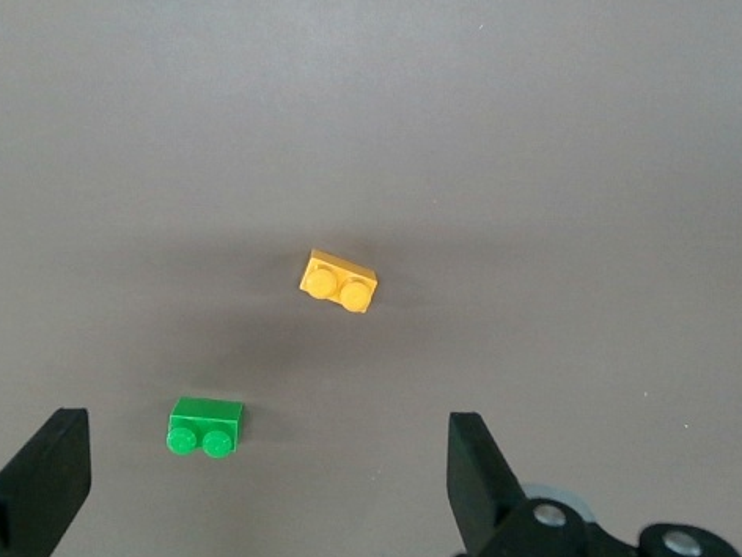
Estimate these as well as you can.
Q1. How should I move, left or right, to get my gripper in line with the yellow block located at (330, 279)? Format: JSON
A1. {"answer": "right"}

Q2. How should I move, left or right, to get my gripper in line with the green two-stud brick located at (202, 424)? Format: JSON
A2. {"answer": "left"}

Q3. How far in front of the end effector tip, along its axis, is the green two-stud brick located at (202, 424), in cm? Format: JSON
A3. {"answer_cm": 36.8}

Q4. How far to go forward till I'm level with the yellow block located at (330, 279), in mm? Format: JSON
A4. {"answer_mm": 353}

